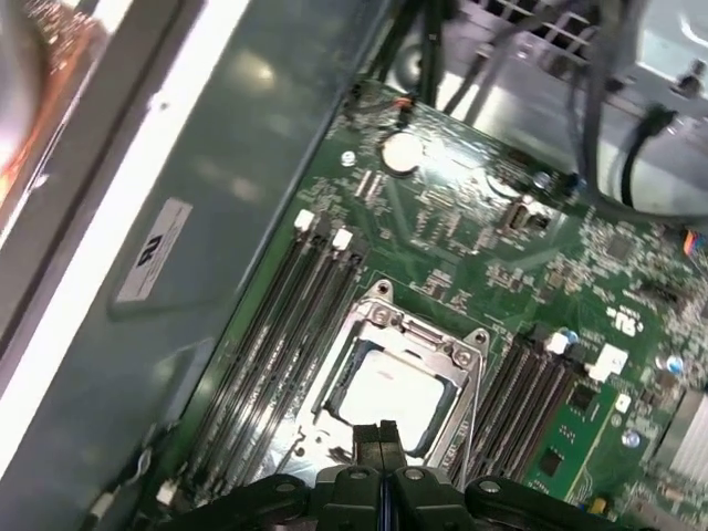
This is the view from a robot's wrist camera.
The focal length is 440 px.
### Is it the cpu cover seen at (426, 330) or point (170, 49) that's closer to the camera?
Point (170, 49).

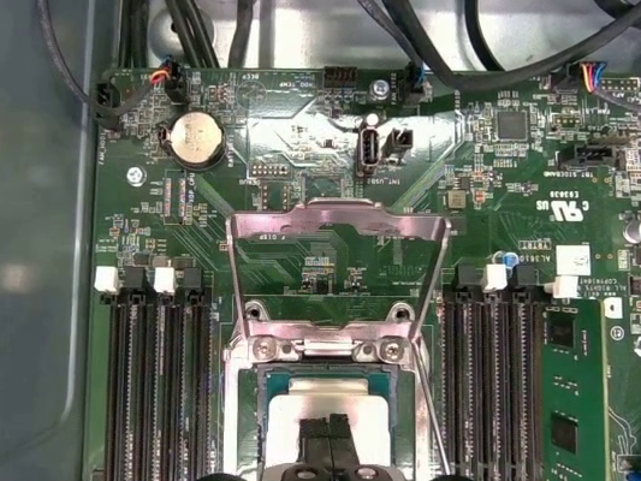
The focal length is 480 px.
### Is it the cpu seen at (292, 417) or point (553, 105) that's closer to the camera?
The cpu seen at (292, 417).

